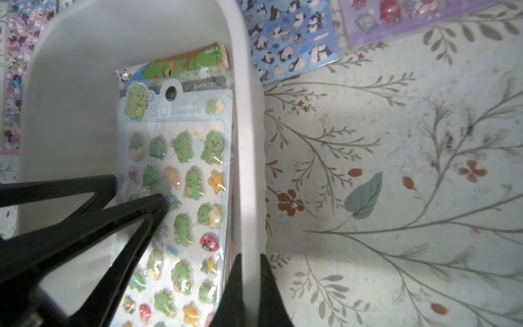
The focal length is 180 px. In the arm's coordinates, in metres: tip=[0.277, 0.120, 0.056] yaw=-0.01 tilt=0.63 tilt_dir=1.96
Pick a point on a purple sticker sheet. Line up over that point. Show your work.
Purple sticker sheet: pixel (376, 19)
Spot straight below the gripper: (254, 265)
Offset right in the image ≈ 0.077 m
Offset up in the image ≈ 0.147 m
Image right, in the arm's axes = (cos(yaw), sin(yaw)) = (cos(-0.01), sin(-0.01)) = (1.000, -0.010)
Image up, in the arm's axes = (-sin(yaw), cos(yaw)) = (0.010, 1.000)
Move = offset right * image right + offset up * image up = 0.077 * (1.000, -0.010) + 0.147 * (0.010, 1.000) = (0.078, 0.146) m
New position = tip + move = (0.277, 0.120) + (0.078, 0.146) = (0.355, 0.266) m
Distance to move = sqrt(0.078^2 + 0.146^2) = 0.166 m
Lined up before the move (within 0.02 m)? 0.166 >= 0.02, so no
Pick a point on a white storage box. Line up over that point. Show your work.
White storage box: pixel (106, 35)
Spot straight below the gripper: (254, 265)
Offset right in the image ≈ -0.083 m
Offset up in the image ≈ 0.118 m
Image right, in the arm's axes = (cos(yaw), sin(yaw)) = (cos(-0.01), sin(-0.01)) = (1.000, -0.010)
Image up, in the arm's axes = (-sin(yaw), cos(yaw)) = (0.010, 1.000)
Move = offset right * image right + offset up * image up = -0.083 * (1.000, -0.010) + 0.118 * (0.010, 1.000) = (-0.082, 0.119) m
New position = tip + move = (0.277, 0.120) + (-0.082, 0.119) = (0.195, 0.239) m
Distance to move = sqrt((-0.082)^2 + 0.119^2) = 0.145 m
Lined up before the move (within 0.02 m)? 0.145 >= 0.02, so no
